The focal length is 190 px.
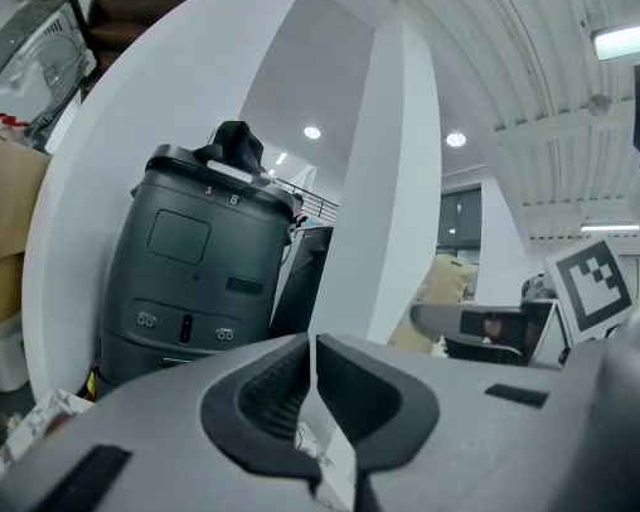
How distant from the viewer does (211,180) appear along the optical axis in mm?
478

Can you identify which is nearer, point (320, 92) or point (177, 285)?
point (177, 285)

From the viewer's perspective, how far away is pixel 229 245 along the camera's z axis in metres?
0.523

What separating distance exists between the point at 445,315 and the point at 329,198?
248.48 inches

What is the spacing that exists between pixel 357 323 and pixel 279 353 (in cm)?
35.3

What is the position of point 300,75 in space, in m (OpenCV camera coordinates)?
(-0.408, -3.962, 3.154)

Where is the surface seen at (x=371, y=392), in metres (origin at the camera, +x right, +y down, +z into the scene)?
(0.021, 0.057, 0.069)

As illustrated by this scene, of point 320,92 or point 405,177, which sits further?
point 320,92

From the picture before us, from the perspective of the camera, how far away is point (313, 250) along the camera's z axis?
2.982ft

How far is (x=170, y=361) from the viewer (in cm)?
43.0

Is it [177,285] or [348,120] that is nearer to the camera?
[177,285]

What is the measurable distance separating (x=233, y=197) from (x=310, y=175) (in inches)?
232.83

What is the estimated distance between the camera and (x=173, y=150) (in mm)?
377

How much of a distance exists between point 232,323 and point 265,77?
5.184 metres

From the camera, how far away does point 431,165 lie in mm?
480

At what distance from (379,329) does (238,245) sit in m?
0.441

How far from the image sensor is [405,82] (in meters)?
0.440

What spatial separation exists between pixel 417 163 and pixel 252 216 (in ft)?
1.642

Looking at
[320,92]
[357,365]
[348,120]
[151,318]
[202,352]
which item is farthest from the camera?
[348,120]

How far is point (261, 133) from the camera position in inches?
200.61

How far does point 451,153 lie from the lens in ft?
14.449

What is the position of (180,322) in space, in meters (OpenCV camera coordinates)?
(-0.389, 0.192, 0.452)

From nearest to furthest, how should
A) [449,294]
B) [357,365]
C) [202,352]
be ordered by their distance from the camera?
[357,365]
[449,294]
[202,352]
